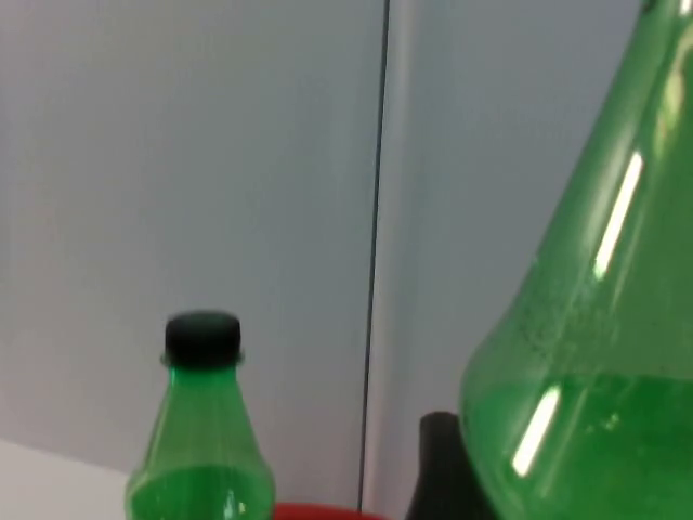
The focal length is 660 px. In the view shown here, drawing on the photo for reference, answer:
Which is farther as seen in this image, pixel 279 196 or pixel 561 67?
pixel 279 196

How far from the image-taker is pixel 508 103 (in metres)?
0.392

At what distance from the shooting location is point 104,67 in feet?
1.585

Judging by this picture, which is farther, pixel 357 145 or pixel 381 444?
pixel 381 444

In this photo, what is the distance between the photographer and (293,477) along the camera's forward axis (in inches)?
20.17

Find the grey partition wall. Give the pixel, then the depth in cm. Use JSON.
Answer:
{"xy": [162, 163], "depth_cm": 48.5}

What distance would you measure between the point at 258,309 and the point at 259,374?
52 mm

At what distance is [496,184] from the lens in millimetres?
407

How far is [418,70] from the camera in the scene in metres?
0.407

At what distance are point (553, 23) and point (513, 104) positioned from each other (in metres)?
0.048

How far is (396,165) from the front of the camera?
42.6 centimetres

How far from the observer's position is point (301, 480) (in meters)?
0.511

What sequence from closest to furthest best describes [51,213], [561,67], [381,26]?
[561,67] < [381,26] < [51,213]

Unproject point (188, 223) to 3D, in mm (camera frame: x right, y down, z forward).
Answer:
(-116, -41, 490)

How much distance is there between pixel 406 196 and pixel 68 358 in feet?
1.068

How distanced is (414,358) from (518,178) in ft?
0.460

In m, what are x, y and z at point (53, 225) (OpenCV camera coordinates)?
(-0.233, -0.043, 0.533)

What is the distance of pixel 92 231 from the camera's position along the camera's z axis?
52.1 centimetres
